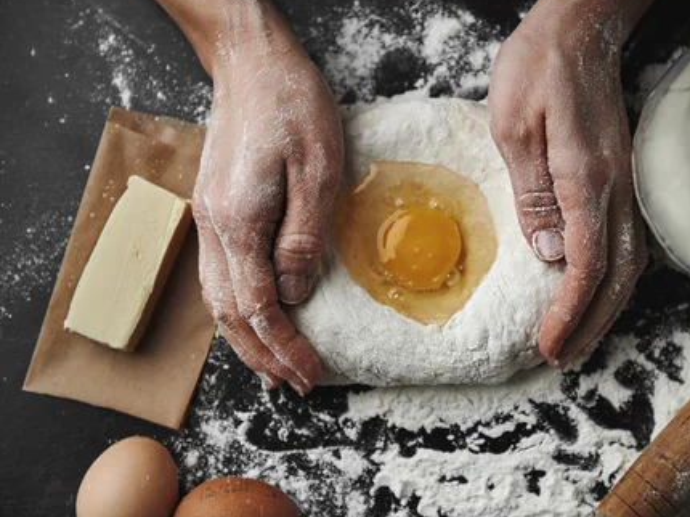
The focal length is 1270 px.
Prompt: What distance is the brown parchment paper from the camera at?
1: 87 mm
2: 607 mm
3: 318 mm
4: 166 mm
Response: 2: 607 mm

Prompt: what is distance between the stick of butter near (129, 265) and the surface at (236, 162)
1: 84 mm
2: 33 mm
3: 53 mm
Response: 1: 84 mm

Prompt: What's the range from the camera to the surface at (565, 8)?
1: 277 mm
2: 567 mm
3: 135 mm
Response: 2: 567 mm

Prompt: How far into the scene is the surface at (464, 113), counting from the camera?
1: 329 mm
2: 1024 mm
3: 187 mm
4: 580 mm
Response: 4: 580 mm

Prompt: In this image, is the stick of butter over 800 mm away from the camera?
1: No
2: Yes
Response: 1: No

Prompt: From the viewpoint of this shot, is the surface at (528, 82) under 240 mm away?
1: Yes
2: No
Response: 2: No

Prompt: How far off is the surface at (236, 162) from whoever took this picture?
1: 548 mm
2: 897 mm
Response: 1: 548 mm

